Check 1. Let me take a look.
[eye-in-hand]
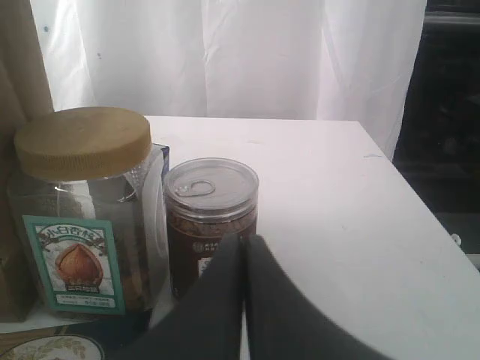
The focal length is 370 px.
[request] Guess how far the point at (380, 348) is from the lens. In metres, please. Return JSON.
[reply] {"value_m": 0.301}
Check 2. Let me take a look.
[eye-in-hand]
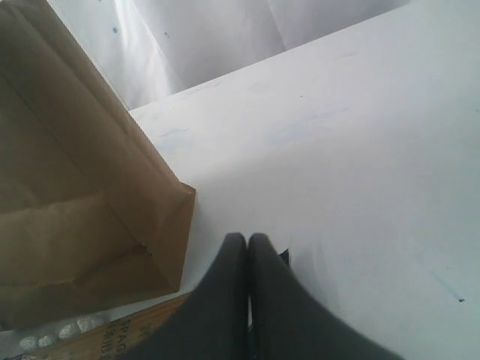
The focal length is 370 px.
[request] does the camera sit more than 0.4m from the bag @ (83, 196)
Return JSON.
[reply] {"value": false}
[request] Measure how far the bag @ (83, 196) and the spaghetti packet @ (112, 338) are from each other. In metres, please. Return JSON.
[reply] {"value_m": 0.127}
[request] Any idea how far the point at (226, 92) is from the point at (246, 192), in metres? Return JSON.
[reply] {"value_m": 0.307}
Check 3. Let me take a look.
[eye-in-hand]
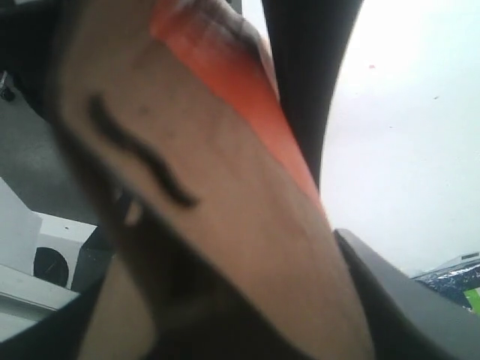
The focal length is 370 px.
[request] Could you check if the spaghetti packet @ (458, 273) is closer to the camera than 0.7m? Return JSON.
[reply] {"value": true}
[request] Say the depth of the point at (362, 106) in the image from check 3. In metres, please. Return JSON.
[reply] {"value_m": 0.434}
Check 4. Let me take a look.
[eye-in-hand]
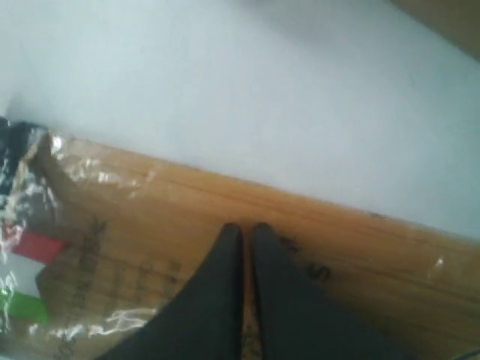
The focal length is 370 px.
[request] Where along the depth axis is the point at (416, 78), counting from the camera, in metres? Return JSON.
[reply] {"value_m": 0.127}
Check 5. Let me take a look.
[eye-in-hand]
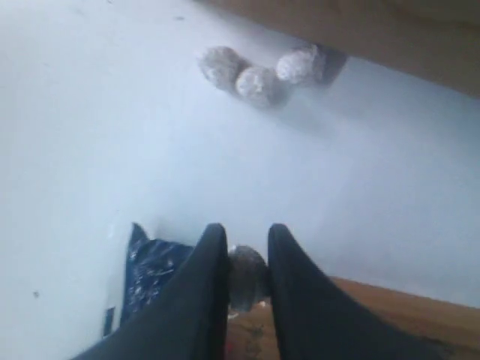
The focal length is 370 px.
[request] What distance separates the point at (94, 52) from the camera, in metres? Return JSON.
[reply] {"value_m": 0.184}
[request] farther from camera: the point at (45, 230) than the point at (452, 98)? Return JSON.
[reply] {"value": true}
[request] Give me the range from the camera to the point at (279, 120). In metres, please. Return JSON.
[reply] {"value_m": 0.156}
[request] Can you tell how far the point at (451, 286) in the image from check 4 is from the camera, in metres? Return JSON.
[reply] {"value_m": 0.122}
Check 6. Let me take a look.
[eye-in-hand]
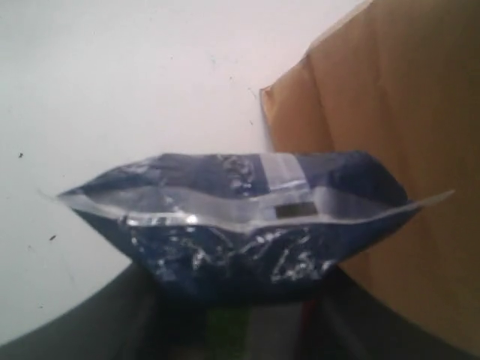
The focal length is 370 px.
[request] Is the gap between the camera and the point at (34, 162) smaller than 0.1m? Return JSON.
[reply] {"value": false}
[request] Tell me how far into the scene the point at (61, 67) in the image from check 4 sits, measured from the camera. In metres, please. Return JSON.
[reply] {"value_m": 0.141}
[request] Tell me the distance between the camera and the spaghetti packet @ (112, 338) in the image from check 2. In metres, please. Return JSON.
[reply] {"value_m": 0.315}
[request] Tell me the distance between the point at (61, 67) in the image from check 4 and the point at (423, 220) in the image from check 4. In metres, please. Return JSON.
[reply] {"value_m": 0.141}
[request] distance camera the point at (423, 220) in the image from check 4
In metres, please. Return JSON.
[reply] {"value_m": 0.125}
